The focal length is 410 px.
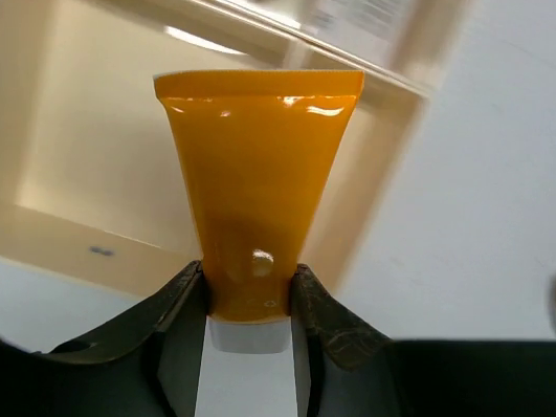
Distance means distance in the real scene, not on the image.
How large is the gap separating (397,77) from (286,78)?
5.74 inches

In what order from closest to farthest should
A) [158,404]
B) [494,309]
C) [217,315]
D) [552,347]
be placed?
[552,347], [158,404], [217,315], [494,309]

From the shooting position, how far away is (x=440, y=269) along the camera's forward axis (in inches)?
13.19

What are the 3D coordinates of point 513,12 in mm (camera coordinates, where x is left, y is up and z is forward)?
(-160, 133, 287)

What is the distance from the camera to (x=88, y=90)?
26.8cm

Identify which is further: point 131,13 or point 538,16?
point 538,16

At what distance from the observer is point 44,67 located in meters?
0.261

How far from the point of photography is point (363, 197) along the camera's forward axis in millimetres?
259

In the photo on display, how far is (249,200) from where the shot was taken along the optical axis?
0.107 meters

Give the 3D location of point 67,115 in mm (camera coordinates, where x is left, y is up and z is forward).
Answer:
(140, 62, 271)

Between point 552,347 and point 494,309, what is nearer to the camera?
point 552,347

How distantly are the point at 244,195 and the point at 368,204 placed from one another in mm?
156

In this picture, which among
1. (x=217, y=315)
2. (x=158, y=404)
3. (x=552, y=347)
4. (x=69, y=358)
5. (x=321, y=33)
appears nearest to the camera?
(x=552, y=347)

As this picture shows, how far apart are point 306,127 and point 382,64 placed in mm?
198

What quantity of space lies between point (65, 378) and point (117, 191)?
0.262 m

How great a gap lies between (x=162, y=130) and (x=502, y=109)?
0.797 ft

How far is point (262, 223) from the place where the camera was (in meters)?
0.112

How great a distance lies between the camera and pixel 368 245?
0.322 m

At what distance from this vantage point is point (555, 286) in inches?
13.81

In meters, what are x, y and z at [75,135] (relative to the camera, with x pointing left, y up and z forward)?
(0.137, 0.049, 0.274)

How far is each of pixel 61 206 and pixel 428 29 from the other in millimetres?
266

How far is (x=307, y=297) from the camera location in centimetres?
10.8

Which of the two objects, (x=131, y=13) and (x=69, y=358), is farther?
(x=131, y=13)
